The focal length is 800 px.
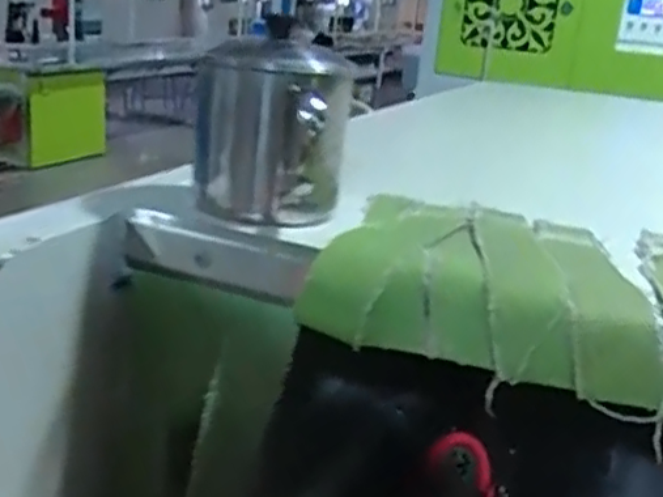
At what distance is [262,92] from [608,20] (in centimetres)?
142.9

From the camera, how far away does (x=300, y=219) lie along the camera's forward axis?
0.447 m

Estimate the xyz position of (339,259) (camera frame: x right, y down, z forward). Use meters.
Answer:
(0.004, 0.005, 0.383)

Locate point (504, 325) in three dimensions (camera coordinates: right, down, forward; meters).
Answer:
(0.077, 0.034, 0.362)

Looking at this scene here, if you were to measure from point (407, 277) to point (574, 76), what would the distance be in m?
1.443

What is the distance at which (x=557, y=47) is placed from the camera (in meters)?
1.708

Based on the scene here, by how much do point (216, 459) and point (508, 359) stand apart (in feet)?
0.543

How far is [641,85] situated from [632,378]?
1.478m

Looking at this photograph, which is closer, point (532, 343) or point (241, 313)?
point (532, 343)

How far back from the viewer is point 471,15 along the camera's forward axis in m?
1.732

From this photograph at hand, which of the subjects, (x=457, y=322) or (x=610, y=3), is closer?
(x=457, y=322)

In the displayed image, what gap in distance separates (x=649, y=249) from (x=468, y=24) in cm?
138.2

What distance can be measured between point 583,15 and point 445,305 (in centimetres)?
146.8

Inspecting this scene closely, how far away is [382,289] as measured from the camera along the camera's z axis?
0.380 metres

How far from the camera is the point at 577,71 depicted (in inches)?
66.66

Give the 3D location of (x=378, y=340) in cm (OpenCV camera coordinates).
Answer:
(2.3, 4.5, 38.9)

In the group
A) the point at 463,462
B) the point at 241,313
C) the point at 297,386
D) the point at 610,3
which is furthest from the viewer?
the point at 610,3

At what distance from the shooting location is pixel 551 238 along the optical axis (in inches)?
18.29

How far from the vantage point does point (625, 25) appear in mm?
1661

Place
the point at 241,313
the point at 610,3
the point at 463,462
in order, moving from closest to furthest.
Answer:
the point at 241,313 → the point at 463,462 → the point at 610,3

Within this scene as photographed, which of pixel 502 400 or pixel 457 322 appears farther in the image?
pixel 502 400

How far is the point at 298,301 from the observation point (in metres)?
0.393

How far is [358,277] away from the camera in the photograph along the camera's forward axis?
1.238 feet
